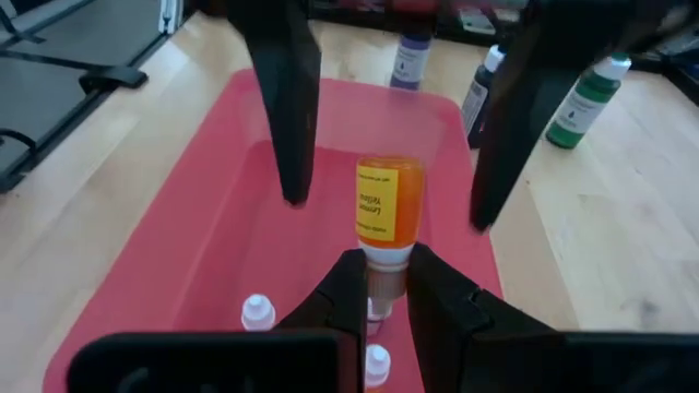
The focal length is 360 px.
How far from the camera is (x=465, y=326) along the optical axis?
0.061 m

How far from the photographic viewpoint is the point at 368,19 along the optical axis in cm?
52.5

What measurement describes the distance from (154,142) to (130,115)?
0.052 metres

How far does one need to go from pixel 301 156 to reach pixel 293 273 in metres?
0.143

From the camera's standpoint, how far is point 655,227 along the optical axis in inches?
12.23

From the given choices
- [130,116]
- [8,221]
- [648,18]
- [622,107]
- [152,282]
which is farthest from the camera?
[622,107]

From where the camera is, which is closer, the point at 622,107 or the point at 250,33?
the point at 250,33

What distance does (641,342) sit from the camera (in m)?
0.034

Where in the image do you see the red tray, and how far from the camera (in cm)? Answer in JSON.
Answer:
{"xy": [197, 251], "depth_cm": 23.9}

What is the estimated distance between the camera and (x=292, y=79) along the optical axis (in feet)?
0.345

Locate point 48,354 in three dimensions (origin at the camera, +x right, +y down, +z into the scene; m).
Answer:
(-0.164, 0.084, 0.190)

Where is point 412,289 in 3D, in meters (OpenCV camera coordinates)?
(0.016, 0.023, 0.091)

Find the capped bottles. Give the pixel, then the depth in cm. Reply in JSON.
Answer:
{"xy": [259, 311], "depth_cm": 17.1}

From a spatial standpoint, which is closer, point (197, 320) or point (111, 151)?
point (197, 320)

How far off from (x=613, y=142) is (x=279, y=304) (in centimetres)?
40.7

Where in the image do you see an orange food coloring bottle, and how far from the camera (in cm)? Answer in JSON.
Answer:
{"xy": [384, 211], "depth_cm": 8.9}

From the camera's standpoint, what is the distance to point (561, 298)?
249 mm

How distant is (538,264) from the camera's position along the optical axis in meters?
0.267

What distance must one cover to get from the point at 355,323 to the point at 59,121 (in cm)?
38.1

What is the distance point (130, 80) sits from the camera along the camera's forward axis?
363 mm
